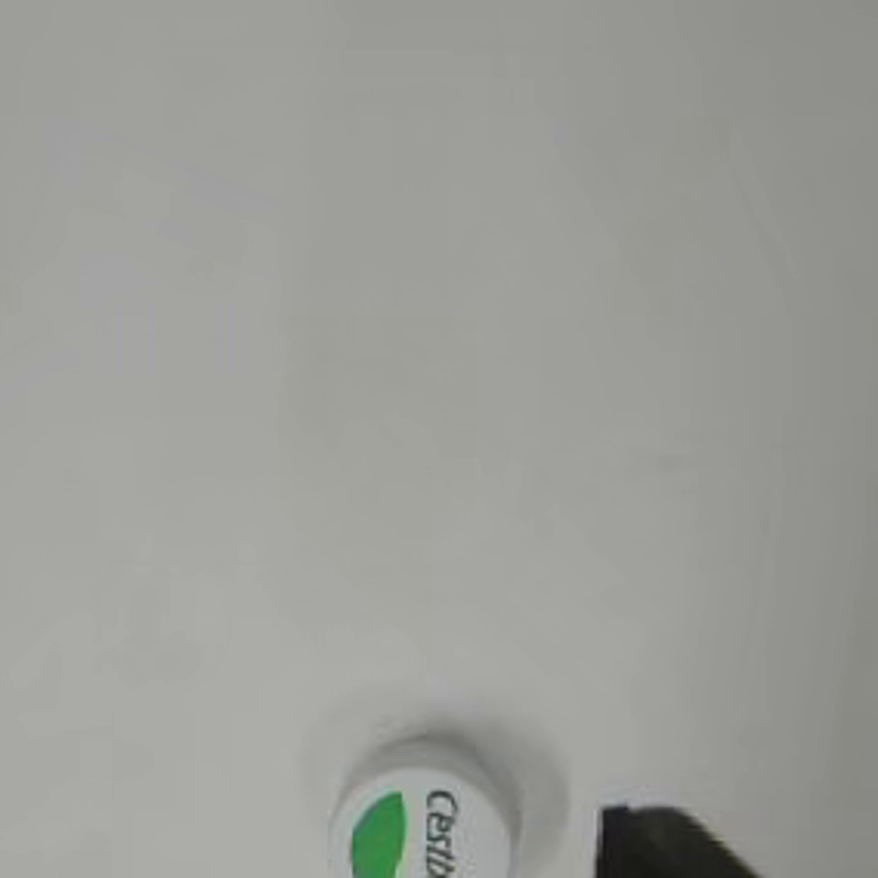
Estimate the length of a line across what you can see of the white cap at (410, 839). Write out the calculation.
Physical size ≈ 2.8 cm
Opposite edges: (335, 839), (514, 839)
Size in pixels = 514 - 335 = 179 px
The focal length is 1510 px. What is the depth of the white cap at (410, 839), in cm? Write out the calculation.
Depth = focal length × physical size / size in pixels = 1510 × 2.8 / 179 = 23.6 cm
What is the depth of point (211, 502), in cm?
24.2
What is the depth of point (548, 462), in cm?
23.2
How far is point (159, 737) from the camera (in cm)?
25.1
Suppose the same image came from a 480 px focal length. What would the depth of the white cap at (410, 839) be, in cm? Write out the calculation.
Depth = focal length × physical size / size in pixels = 480 × 2.8 / 179 = 7.5 cm
